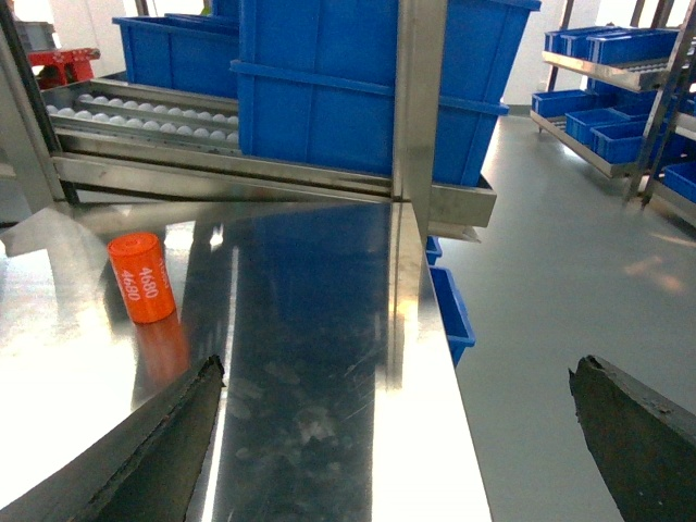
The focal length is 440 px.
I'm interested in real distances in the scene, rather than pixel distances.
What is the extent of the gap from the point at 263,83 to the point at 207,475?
642 millimetres

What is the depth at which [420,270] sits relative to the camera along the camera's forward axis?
0.560 metres

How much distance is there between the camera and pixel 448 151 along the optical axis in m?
0.786

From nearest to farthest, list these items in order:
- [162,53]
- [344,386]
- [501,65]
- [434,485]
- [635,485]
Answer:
[635,485]
[434,485]
[344,386]
[501,65]
[162,53]

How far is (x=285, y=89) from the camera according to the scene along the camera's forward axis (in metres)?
0.745

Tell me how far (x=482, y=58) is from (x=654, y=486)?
2.472ft

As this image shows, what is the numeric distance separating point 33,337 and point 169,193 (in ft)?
1.274

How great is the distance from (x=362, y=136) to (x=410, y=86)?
153 millimetres

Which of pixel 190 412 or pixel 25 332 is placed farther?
pixel 25 332

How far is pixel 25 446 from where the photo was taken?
326mm

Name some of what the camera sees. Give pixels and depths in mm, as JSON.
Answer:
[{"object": "capacitor", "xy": [140, 277], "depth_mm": 420}]

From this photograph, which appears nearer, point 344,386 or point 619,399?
point 619,399

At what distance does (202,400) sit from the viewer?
0.301 ft

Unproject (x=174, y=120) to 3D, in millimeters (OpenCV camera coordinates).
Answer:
(-429, -357, 1024)

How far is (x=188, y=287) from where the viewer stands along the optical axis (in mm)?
516

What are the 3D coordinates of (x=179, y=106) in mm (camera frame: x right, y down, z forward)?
(-459, -431, 1130)

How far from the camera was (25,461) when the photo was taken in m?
0.315

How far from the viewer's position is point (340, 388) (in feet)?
1.230
